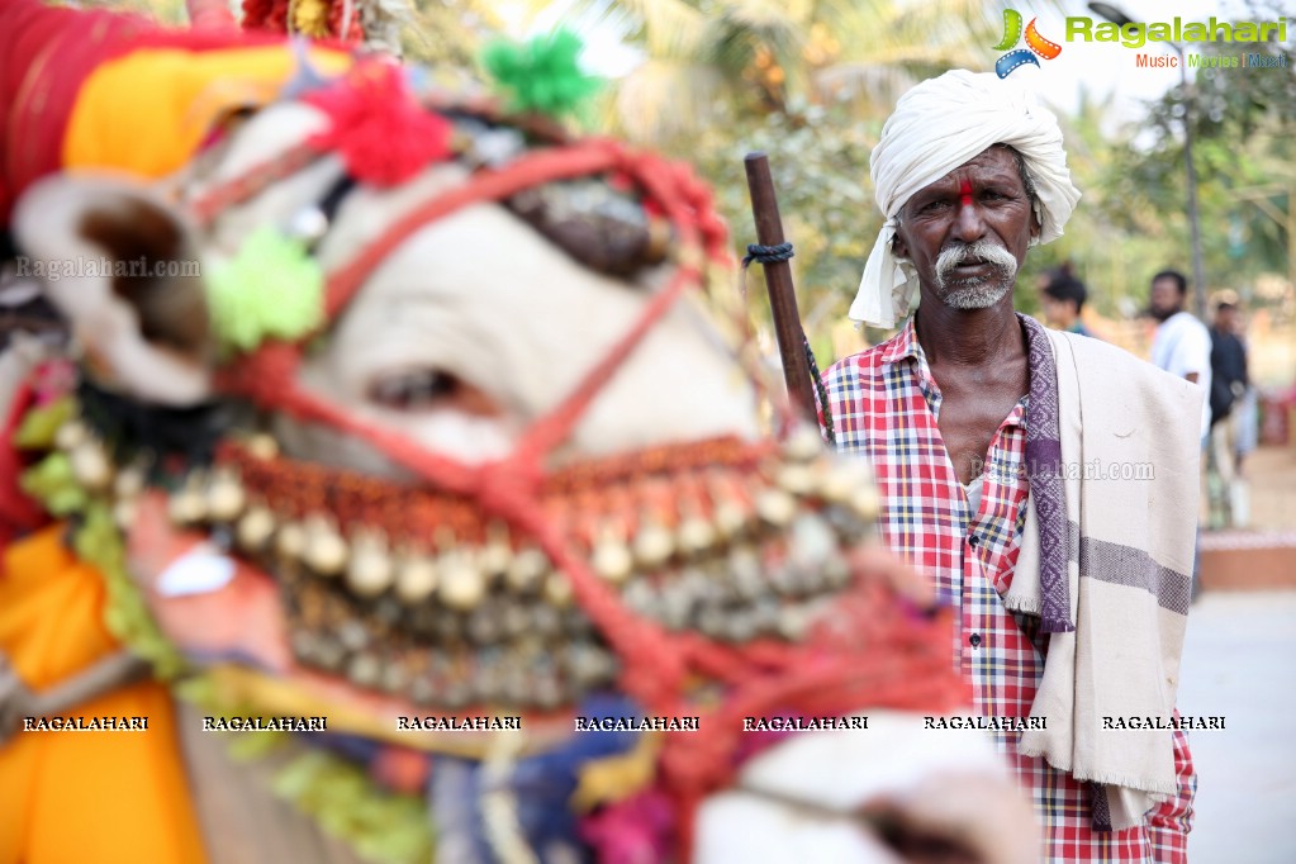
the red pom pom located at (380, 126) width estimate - 0.086 m.
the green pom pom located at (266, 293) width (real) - 0.075 m.
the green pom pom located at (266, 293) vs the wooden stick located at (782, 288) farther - The wooden stick.
